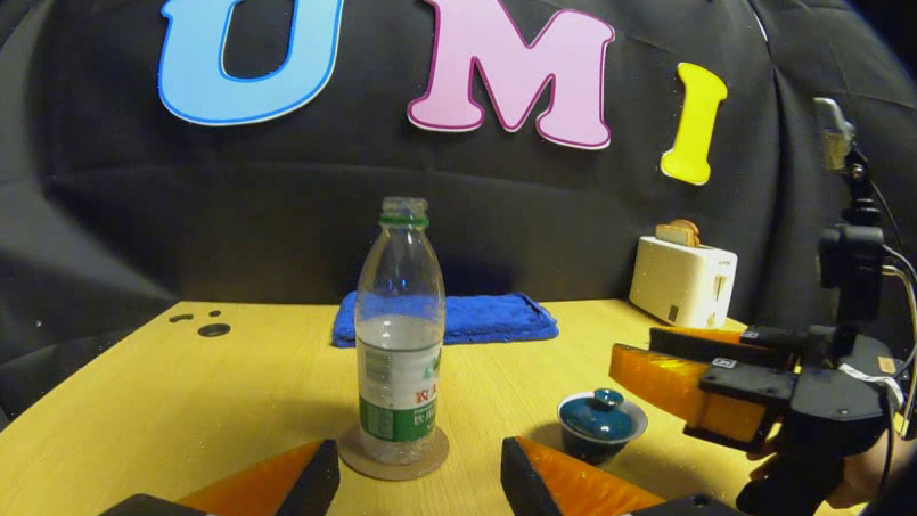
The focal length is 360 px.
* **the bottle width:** 56 millimetres
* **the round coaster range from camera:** 253 millimetres
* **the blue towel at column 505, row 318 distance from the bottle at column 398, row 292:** 362 millimetres
